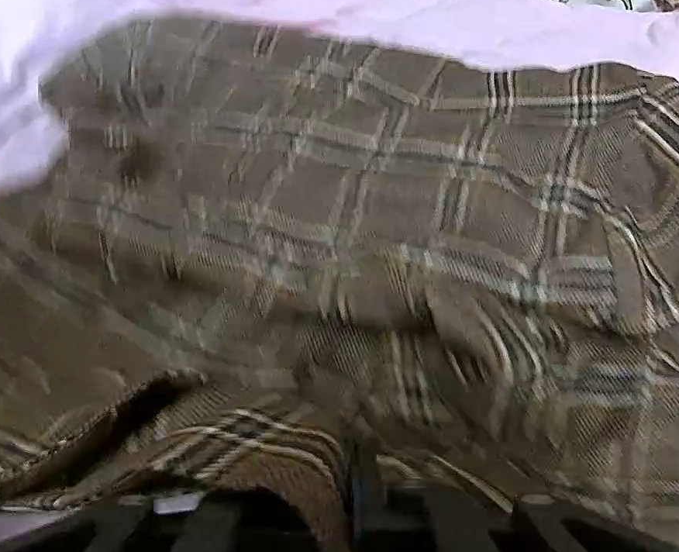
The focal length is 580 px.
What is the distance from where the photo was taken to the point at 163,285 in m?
0.310

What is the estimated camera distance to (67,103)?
1.343 ft

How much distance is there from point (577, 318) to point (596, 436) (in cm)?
5.7

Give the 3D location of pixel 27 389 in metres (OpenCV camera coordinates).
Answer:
(-0.157, 0.054, 0.255)

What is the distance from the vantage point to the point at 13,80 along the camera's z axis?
425mm

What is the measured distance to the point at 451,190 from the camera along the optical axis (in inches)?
12.84

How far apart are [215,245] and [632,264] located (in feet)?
0.747

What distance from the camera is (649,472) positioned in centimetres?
20.3

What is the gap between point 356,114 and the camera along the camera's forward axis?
15.02 inches

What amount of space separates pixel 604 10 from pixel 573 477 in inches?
17.44

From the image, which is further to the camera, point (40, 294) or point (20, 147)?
point (20, 147)

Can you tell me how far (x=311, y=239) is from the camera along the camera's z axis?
322 mm

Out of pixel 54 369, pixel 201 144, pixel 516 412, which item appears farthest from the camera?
pixel 201 144

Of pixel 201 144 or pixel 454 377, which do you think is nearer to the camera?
pixel 454 377

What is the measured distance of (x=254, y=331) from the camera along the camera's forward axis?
27.8 cm

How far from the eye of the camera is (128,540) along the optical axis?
71 mm

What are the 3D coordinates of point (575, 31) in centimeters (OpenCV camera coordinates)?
(20.4, -21.7, 44.2)

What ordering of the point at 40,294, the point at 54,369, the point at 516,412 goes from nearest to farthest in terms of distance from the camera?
1. the point at 516,412
2. the point at 54,369
3. the point at 40,294

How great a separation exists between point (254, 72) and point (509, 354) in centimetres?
29.6

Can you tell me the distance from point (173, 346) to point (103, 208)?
5.58 inches

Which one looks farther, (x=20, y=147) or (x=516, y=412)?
(x=20, y=147)

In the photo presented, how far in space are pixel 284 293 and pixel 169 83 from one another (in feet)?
0.761

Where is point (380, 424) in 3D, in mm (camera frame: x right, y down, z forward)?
(18, 65, 246)
